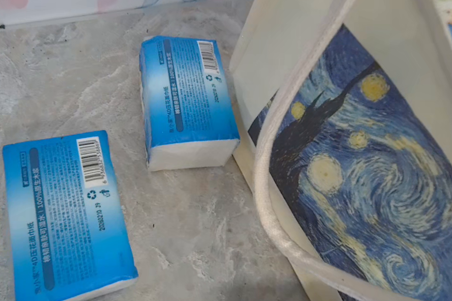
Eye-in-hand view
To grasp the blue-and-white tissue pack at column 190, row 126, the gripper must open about 3.6 in.
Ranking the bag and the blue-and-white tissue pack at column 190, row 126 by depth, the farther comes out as the blue-and-white tissue pack.
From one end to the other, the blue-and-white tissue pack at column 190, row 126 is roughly 5.4 in.
